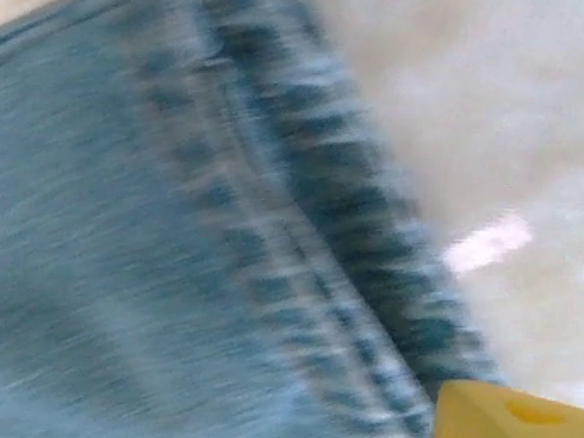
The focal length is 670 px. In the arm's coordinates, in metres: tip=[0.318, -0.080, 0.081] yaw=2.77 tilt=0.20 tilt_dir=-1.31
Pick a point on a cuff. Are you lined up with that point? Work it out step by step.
Cuff: at (335, 241)
Going straight down, the gripper lands at: (236, 226)
Gap right in the picture: about 0.024 m
Gap up in the picture: about -0.004 m
Picture right, in the arm's axes = (cos(yaw), sin(yaw)) = (cos(2.77), sin(2.77)) = (-0.932, 0.363)
Picture up, in the arm's axes = (-sin(yaw), cos(yaw)) = (-0.363, -0.932)
Move = gap right * picture right + gap up * picture up = 0.024 * (-0.932, 0.363) + (-0.004) * (-0.363, -0.932) = (-0.021, 0.012) m
Target = tip + move = (0.318, -0.080) + (-0.021, 0.012) = (0.297, -0.068) m
Length of the move = sqrt((-0.021)^2 + 0.012^2) = 0.024 m
Lined up (within 0.02 m)? 0.024 >= 0.02, so no
